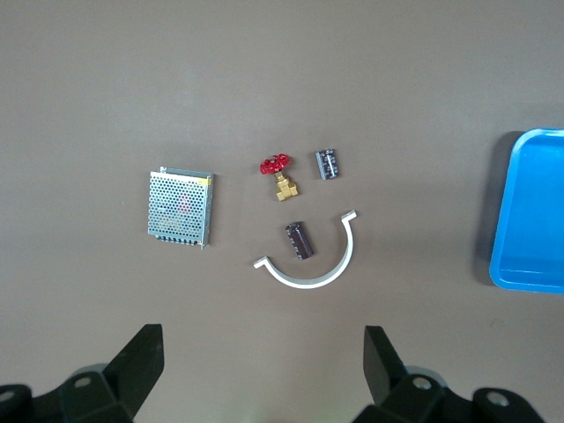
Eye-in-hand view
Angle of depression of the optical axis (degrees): 79
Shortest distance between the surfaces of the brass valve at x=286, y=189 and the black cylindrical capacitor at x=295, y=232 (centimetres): 4.4
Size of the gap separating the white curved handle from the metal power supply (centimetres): 9.0
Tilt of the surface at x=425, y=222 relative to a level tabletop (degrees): 0
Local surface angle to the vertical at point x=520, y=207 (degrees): 90
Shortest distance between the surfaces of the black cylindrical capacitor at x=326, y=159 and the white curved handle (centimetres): 7.2
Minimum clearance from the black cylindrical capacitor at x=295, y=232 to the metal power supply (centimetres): 13.2
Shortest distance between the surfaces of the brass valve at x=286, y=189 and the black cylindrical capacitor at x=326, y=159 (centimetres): 4.2
